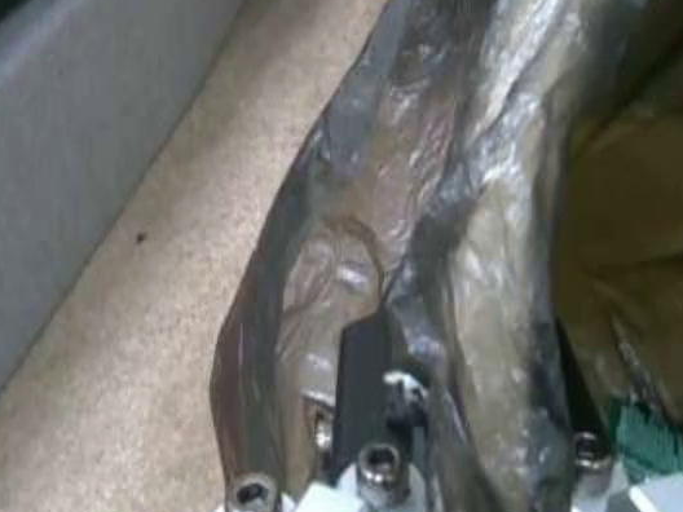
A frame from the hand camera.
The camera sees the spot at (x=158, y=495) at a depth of 47.1 cm.
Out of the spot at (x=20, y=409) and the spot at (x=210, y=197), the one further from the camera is the spot at (x=210, y=197).
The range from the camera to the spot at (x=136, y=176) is 65.7 cm.
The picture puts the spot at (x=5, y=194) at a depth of 49.1 cm.
